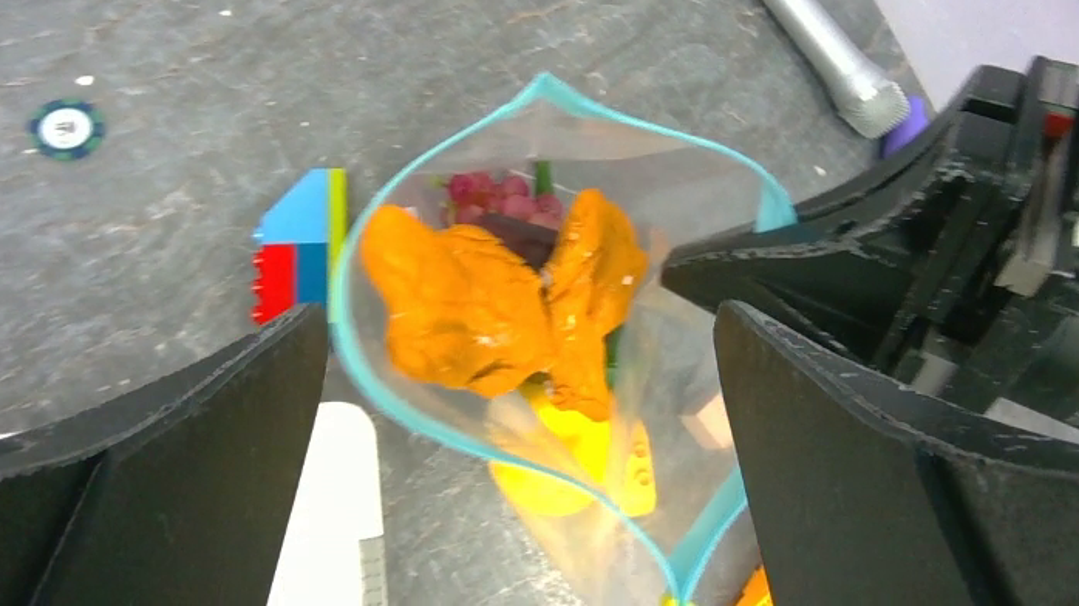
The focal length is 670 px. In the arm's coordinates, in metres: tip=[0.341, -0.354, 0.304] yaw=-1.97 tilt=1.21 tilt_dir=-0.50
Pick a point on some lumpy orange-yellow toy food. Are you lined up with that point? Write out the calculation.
Lumpy orange-yellow toy food: at (489, 326)
Where the gripper would land if lowered straight down: (459, 370)
Gap right in the picture ≈ 0.011 m
Gap up in the picture ≈ 0.015 m
Picture right, in the arm's axes = (cos(yaw), sin(yaw)) = (cos(-1.97), sin(-1.97)) = (-0.389, -0.921)
Picture up, in the arm's axes = (-sin(yaw), cos(yaw)) = (0.921, -0.389)
Move = gap right × picture right + gap up × picture up = 0.011 × (-0.389, -0.921) + 0.015 × (0.921, -0.389) = (0.010, -0.016) m
Target = tip + move = (0.341, -0.354) + (0.010, -0.016) = (0.351, -0.370) m
Distance to move = √(0.010² + (-0.016)²) = 0.019 m
Lined up (within 0.02 m)? 0.019 < 0.02, so yes
